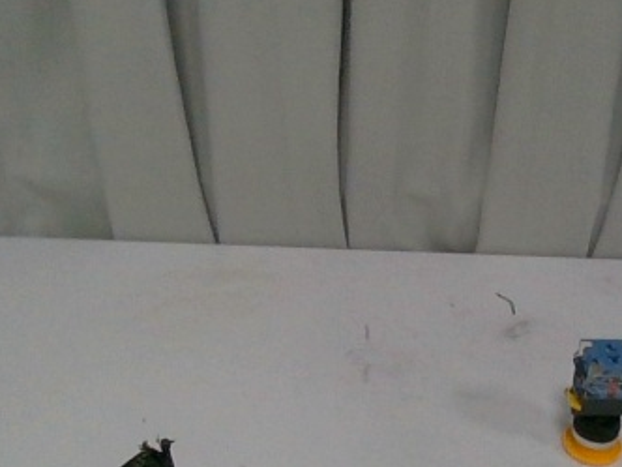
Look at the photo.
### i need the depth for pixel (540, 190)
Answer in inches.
I'd estimate 25 in.

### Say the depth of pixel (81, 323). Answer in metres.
It's 0.61 m away.

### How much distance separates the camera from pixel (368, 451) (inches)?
Pixel (368, 451) sits about 18 in away.

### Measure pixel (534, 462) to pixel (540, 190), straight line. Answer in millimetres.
Just about 271 mm.

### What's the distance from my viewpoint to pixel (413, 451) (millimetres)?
About 461 mm.

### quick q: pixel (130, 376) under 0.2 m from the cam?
No

